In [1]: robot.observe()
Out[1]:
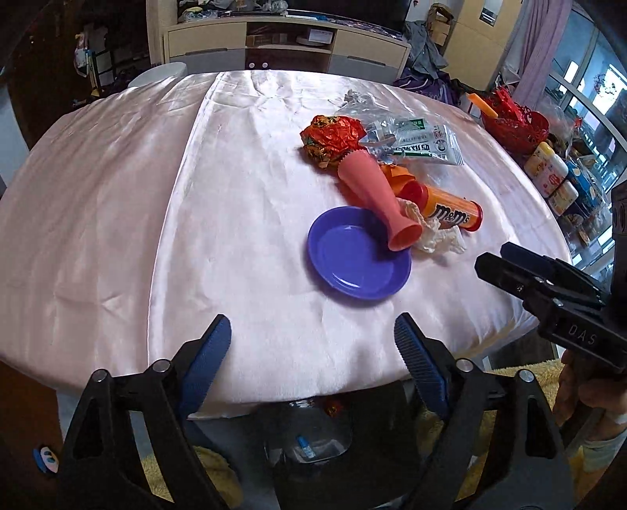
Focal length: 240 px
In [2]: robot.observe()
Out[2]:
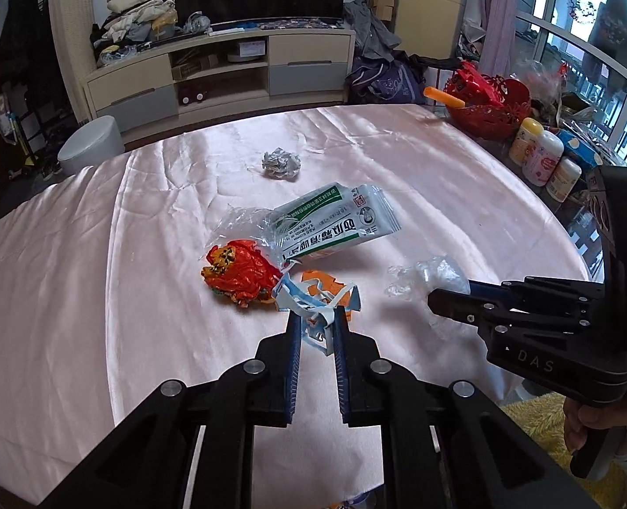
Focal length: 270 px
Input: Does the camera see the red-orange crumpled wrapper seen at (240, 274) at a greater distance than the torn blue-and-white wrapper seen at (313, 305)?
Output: yep
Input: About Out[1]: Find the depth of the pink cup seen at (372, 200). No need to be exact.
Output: 18 cm from the camera.
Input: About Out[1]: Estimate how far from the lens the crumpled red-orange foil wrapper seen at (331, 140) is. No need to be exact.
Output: I'd estimate 20 cm.
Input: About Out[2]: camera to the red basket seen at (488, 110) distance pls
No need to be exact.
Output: I'd estimate 38 cm.
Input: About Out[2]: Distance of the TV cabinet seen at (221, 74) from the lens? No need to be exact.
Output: Maybe 123 cm.
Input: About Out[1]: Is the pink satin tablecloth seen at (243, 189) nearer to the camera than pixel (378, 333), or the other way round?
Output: Pixel (378, 333), it seems.
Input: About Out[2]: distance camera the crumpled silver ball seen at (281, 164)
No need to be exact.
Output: 32 cm.
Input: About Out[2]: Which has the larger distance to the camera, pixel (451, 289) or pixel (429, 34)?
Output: Pixel (429, 34), it's more distant.
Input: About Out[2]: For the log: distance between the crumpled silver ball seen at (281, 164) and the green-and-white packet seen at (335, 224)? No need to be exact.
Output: Approximately 14 cm.
